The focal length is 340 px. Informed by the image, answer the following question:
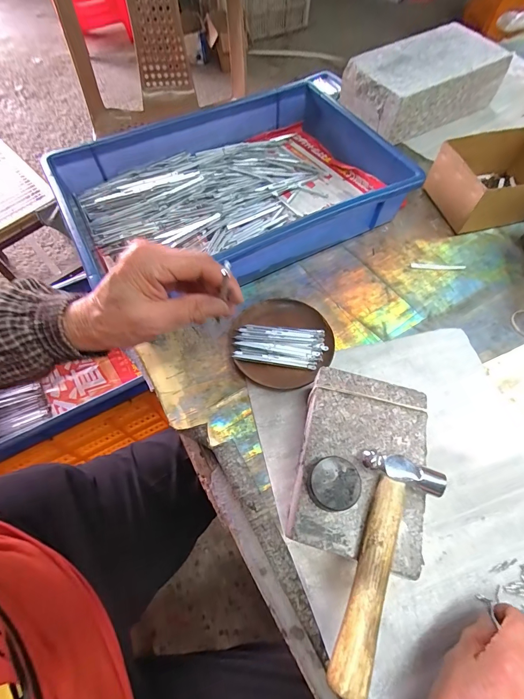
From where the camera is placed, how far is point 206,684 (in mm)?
334

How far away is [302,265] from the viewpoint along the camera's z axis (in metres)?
0.46

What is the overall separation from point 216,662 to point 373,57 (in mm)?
859

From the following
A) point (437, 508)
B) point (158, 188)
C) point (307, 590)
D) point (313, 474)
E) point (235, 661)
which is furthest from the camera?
point (158, 188)

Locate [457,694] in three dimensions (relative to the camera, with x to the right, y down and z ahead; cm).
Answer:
(12.4, 21.9, 21.6)

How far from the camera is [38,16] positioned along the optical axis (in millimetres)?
1732

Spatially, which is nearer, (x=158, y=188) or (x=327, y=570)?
(x=327, y=570)

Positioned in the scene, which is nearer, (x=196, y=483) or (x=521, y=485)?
(x=521, y=485)

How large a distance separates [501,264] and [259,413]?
0.38 m

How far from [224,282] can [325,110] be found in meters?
0.45

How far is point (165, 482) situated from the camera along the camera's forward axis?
0.41 metres

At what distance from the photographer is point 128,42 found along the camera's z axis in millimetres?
1543

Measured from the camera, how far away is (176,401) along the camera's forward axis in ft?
1.21

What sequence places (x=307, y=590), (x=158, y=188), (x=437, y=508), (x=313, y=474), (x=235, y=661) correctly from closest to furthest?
(x=313, y=474), (x=307, y=590), (x=437, y=508), (x=235, y=661), (x=158, y=188)

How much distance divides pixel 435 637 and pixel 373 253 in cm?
41.2

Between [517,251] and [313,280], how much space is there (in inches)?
11.46

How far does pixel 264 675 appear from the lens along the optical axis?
339 millimetres

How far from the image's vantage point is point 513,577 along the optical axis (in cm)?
29.6

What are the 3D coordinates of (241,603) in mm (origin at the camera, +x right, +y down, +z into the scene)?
(-44, 536, 716)

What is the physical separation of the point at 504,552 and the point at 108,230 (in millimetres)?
573

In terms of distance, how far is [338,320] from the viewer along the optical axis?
0.42 m

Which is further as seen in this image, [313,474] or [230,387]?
[230,387]

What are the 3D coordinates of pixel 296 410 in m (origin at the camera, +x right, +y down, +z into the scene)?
(0.037, 0.065, 0.362)
